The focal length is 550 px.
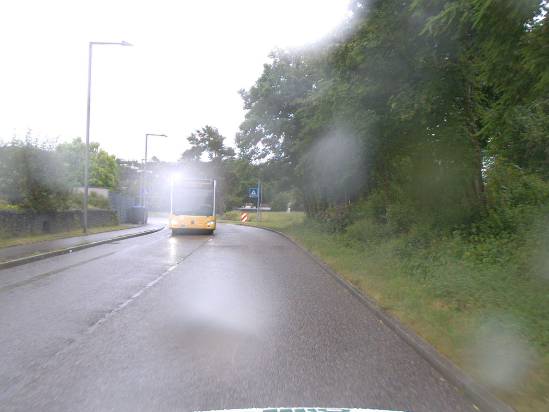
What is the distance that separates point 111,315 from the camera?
7.79 meters

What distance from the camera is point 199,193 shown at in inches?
1220

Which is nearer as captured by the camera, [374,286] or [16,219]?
[374,286]

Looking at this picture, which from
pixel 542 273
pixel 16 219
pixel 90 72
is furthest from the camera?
pixel 90 72

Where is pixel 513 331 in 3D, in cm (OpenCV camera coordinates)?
(273, 136, 630)

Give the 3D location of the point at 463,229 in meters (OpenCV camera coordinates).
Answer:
(4.98, 0.60, 14.56)

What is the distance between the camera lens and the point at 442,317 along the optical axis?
23.0 feet

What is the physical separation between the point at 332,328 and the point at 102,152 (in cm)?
4407

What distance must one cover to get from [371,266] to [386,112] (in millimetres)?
4063

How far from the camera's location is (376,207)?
23.5m

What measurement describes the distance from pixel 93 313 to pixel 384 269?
19.6 ft

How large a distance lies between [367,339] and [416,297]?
6.77 ft

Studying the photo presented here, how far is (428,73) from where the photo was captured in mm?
14444

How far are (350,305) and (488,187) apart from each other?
9.37m

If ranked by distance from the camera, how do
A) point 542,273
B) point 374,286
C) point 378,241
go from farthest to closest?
point 378,241, point 374,286, point 542,273

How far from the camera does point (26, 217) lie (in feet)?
66.5

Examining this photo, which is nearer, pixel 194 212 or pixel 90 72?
pixel 90 72

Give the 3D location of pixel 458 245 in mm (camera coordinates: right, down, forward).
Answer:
(3809, 785, 11470)

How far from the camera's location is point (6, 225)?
18.4 m

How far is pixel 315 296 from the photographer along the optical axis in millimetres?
9444

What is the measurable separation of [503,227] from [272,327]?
304 inches

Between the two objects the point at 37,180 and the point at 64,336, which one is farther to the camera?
the point at 37,180

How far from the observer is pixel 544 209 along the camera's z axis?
37.2 ft
